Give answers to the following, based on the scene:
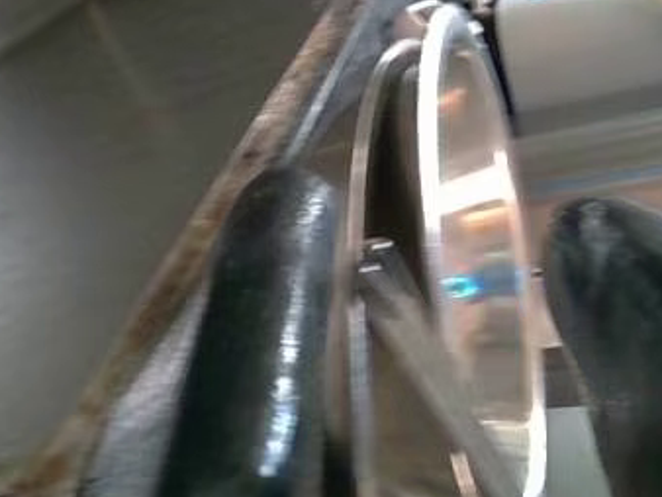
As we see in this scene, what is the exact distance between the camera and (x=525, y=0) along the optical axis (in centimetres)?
39.6

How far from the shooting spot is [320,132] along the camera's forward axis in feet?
0.631

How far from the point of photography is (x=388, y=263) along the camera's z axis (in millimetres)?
132

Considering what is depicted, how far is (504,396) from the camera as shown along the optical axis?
244 mm

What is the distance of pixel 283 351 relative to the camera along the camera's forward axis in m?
0.065

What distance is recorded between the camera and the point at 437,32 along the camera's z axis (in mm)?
170

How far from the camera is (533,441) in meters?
0.235

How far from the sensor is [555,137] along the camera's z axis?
1.092 ft

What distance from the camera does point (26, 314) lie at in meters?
0.165
